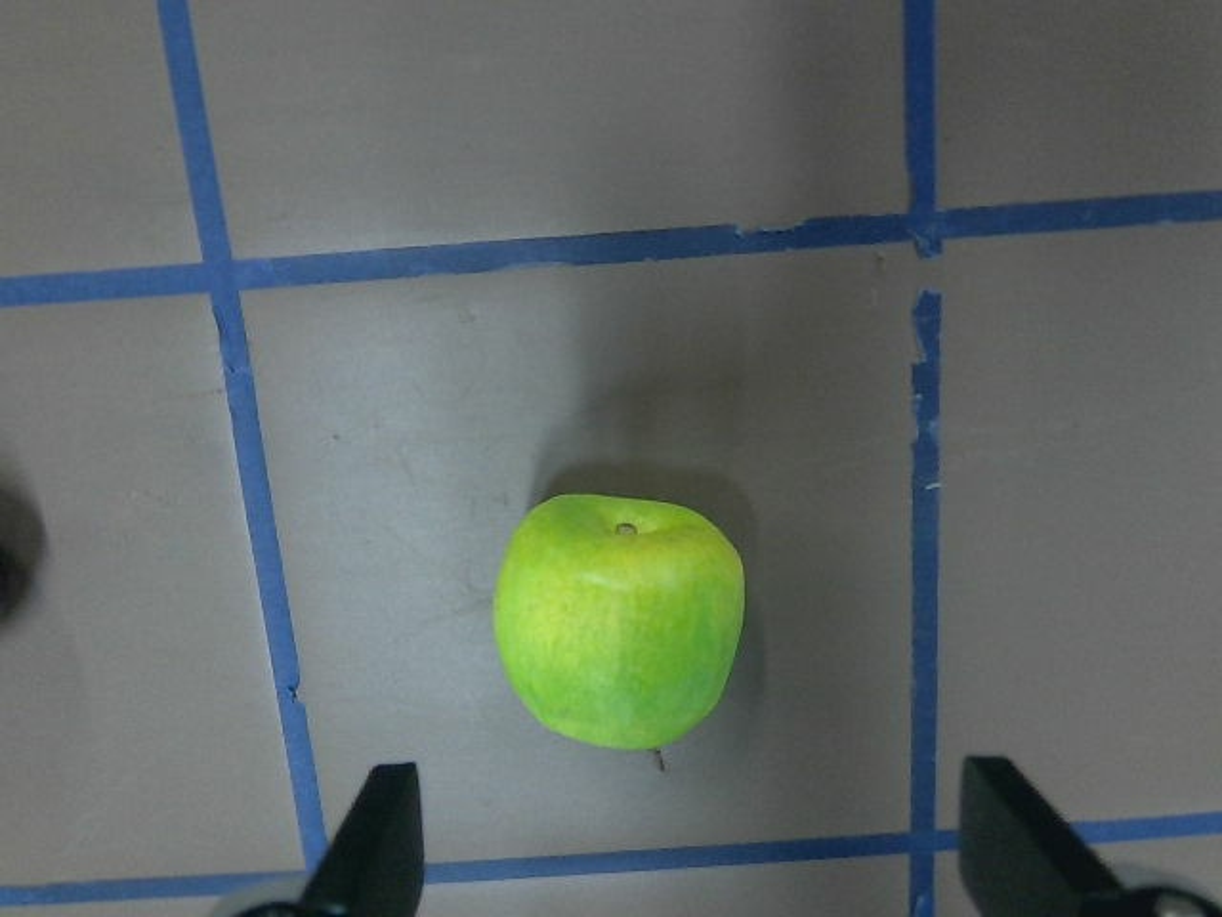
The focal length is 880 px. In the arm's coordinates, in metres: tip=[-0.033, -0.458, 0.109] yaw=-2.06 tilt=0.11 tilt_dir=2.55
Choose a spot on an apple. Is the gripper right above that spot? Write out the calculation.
Apple: at (617, 616)
Where the gripper would land: (663, 596)
Gap right in the picture ≈ -0.012 m
Gap up in the picture ≈ -0.004 m
Picture right, in the arm's axes = (cos(yaw), sin(yaw)) = (cos(-2.06), sin(-2.06)) = (-0.470, -0.883)
Picture up, in the arm's axes = (-sin(yaw), cos(yaw)) = (0.883, -0.470)
Move = gap right × picture right + gap up × picture up = -0.012 × (-0.470, -0.883) + (-0.004) × (0.883, -0.470) = (0.002, 0.012) m
Target = tip + move = (-0.033, -0.458) + (0.002, 0.012) = (-0.031, -0.446) m
Distance to move = √(0.002² + 0.012²) = 0.012 m
Lined up (within 0.02 m)? 0.012 < 0.02, so yes
